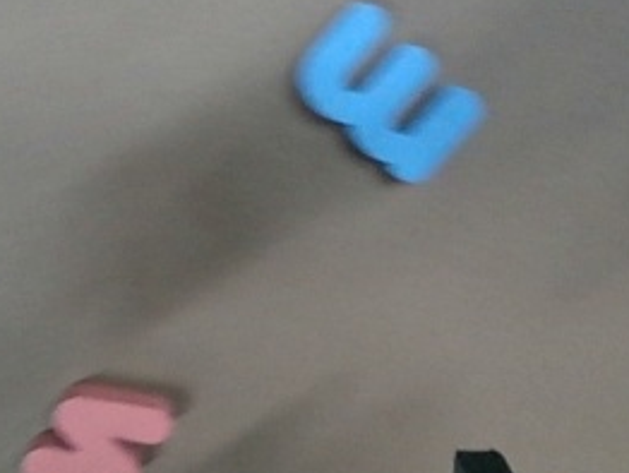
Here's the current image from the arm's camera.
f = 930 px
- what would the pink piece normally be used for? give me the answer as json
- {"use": "learning letters and spelling words"}
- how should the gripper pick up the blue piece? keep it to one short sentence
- grip it gently across one of its arms and lift straight up.
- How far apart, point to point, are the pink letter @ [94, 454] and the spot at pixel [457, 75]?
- 11.7 centimeters
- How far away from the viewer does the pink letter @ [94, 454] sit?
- 21.3 centimeters
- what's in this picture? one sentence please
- a blue letter-shaped piece and a partly visible pink one lie on a plain greyish-brown surface, with soft shadows across it and a small dark object at the bottom edge.
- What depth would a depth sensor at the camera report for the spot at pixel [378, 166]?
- 20.8 centimeters
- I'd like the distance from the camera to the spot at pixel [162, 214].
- 20.5 centimeters
